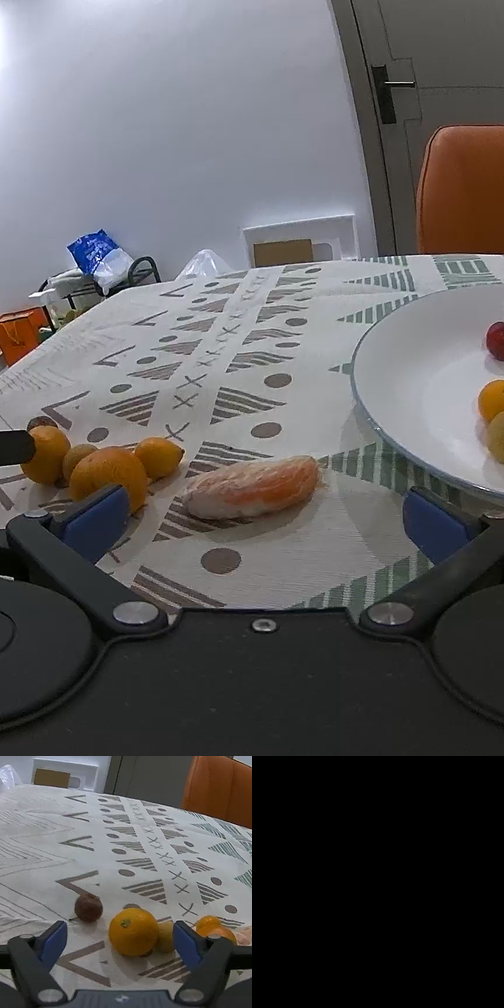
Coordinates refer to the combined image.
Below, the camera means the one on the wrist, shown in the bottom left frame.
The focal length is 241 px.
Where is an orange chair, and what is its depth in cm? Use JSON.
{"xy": [231, 794], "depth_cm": 78.7}
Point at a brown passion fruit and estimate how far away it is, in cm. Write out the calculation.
Location: (88, 907)
Opposite edges: (74, 907), (103, 907)
Size in pixels = 103 - 74 = 29 px
Physical size: about 2.4 cm
Distance = focal length * physical size / size in pixels = 241 * 2.4 / 29 = 19.9 cm
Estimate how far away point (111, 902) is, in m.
0.23
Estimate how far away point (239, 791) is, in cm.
78.3
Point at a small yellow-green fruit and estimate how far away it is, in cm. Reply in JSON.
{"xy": [165, 937], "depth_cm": 18.6}
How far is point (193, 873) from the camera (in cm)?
29.5
